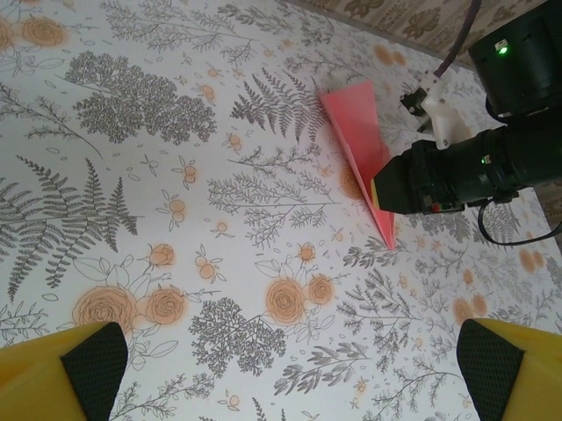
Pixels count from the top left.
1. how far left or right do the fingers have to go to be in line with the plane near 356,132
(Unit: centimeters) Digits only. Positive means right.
8.5
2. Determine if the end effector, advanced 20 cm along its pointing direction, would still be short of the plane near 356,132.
yes
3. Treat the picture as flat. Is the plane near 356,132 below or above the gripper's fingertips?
above
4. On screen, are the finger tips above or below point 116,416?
above
